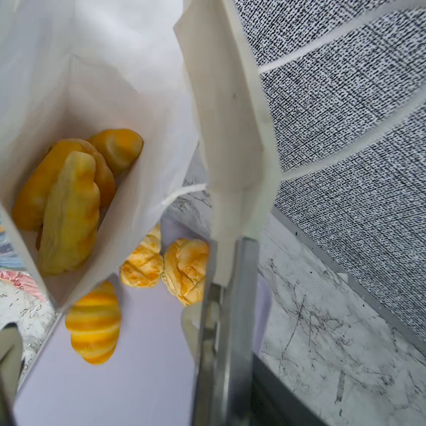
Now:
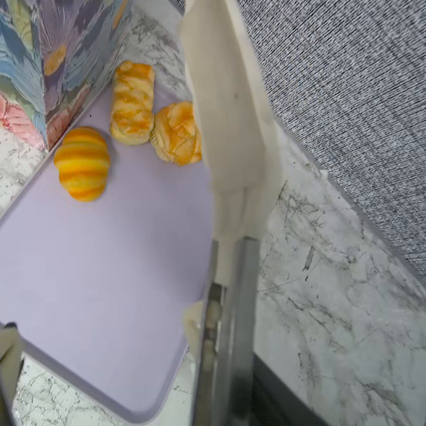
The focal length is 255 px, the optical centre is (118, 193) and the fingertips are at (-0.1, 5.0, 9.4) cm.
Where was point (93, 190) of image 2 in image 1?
[107, 353]
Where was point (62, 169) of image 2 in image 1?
[74, 337]
